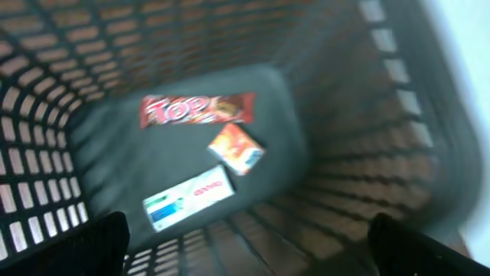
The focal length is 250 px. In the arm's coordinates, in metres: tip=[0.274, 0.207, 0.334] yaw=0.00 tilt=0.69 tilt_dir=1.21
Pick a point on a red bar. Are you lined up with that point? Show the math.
Red bar: pixel (197, 110)
Where the gripper would land if lowered straight down: (191, 193)
Error right in the image ≈ 0.004 m
Error up in the image ≈ 0.131 m
Image right, in the arm's axes = (cos(yaw), sin(yaw)) = (cos(0.00), sin(0.00)) = (1.000, 0.000)
Image up, in the arm's axes = (-sin(yaw), cos(yaw)) = (0.000, 1.000)
Move = error right × image right + error up × image up = 0.004 × (1.000, 0.000) + 0.131 × (0.000, 1.000) = (0.004, 0.131) m
New position = tip + move = (0.274, 0.207) + (0.004, 0.131) = (0.278, 0.338) m
Distance to move = √(0.004² + 0.131²) = 0.131 m
Lined up (within 0.02 m)? 0.131 ≥ 0.02, so no
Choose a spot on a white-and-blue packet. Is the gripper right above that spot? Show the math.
White-and-blue packet: pixel (187, 200)
Where the gripper would land if lowered straight down: (191, 193)
Error right in the image ≈ -0.004 m
Error up in the image ≈ -0.010 m
Image right, in the arm's axes = (cos(yaw), sin(yaw)) = (cos(0.00), sin(0.00)) = (1.000, 0.000)
Image up, in the arm's axes = (-sin(yaw), cos(yaw)) = (0.000, 1.000)
Move = error right × image right + error up × image up = -0.004 × (1.000, 0.000) + (-0.010) × (0.000, 1.000) = (-0.004, -0.010) m
New position = tip + move = (0.274, 0.207) + (-0.004, -0.010) = (0.270, 0.197) m
Distance to move = √((-0.004)² + (-0.010)²) = 0.011 m
Lined up (within 0.02 m)? 0.011 < 0.02, so yes
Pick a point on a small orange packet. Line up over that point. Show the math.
Small orange packet: pixel (235, 149)
Where the gripper would land if lowered straight down: (191, 193)
Error right in the image ≈ 0.064 m
Error up in the image ≈ 0.069 m
Image right, in the arm's axes = (cos(yaw), sin(yaw)) = (cos(0.00), sin(0.00)) = (1.000, 0.000)
Image up, in the arm's axes = (-sin(yaw), cos(yaw)) = (0.000, 1.000)
Move = error right × image right + error up × image up = 0.064 × (1.000, 0.000) + 0.069 × (0.000, 1.000) = (0.064, 0.069) m
New position = tip + move = (0.274, 0.207) + (0.064, 0.069) = (0.338, 0.276) m
Distance to move = √(0.064² + 0.069²) = 0.094 m
Already lined up (within 0.02 m)? 0.094 ≥ 0.02, so no
